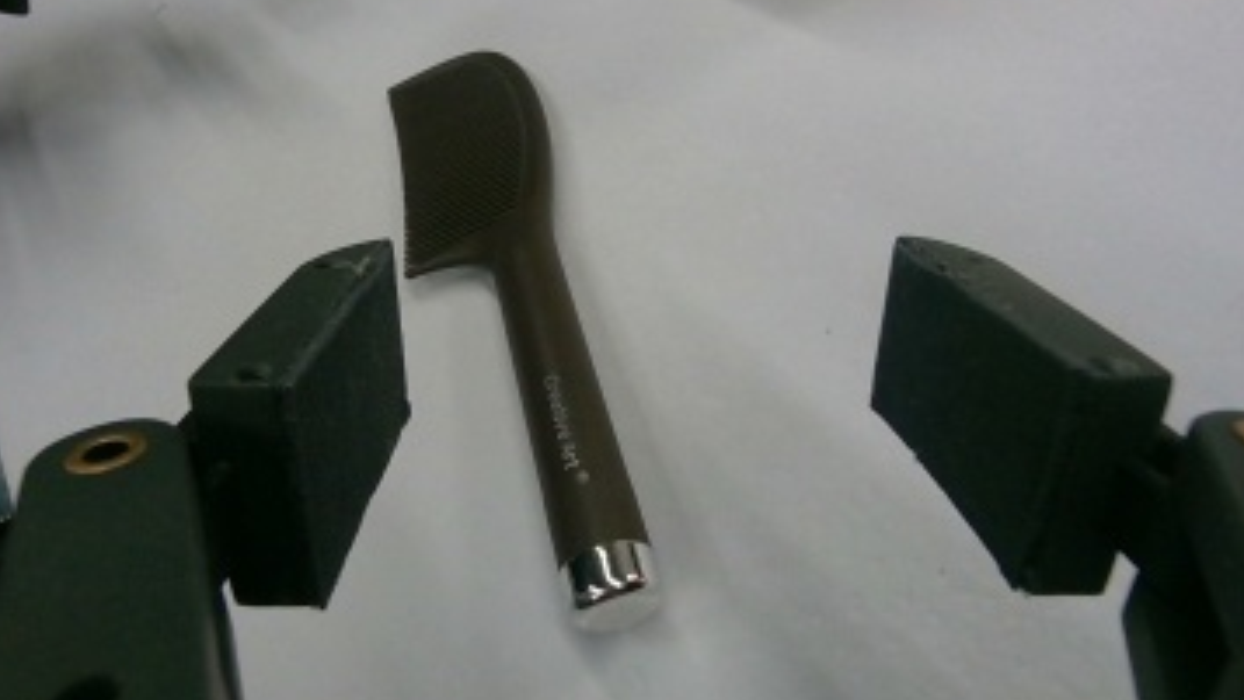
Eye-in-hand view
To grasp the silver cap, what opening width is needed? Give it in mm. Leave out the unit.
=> 15
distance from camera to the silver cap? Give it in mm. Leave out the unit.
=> 138
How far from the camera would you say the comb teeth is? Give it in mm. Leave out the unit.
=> 250
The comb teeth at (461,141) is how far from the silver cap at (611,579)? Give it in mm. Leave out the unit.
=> 160
